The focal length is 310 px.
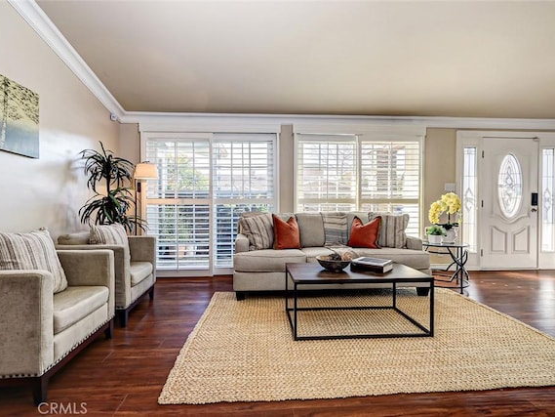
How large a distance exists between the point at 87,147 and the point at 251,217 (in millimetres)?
2019

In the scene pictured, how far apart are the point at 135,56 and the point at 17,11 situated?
933 mm

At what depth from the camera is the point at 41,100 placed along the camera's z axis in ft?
8.61

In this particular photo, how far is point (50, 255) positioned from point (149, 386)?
3.74 ft

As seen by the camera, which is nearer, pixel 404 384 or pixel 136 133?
pixel 404 384

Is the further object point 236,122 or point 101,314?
point 236,122

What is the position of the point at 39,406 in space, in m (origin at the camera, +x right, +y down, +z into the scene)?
(-1.21, 1.01, 1.59)

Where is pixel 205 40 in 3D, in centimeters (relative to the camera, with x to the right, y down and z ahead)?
(-65, -152, 283)

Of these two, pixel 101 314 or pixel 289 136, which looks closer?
pixel 101 314

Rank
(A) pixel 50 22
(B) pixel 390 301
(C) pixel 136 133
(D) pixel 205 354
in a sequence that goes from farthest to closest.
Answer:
(C) pixel 136 133
(B) pixel 390 301
(A) pixel 50 22
(D) pixel 205 354

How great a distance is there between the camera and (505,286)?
3893 mm

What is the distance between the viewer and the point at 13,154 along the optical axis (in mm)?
2266

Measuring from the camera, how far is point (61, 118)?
9.70 ft

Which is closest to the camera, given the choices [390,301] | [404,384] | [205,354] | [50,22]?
[404,384]

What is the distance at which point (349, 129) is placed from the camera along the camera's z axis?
15.2 ft

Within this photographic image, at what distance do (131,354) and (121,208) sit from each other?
1.79 metres

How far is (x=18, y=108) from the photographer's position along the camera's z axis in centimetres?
229

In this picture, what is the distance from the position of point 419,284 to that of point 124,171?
3.54 meters

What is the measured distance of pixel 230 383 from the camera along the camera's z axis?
1771 mm

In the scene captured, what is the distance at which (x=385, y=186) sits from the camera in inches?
186

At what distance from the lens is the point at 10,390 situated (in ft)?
5.65

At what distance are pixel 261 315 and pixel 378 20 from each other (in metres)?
2.73

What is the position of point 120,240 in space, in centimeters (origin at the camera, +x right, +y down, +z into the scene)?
(-152, 31, 302)
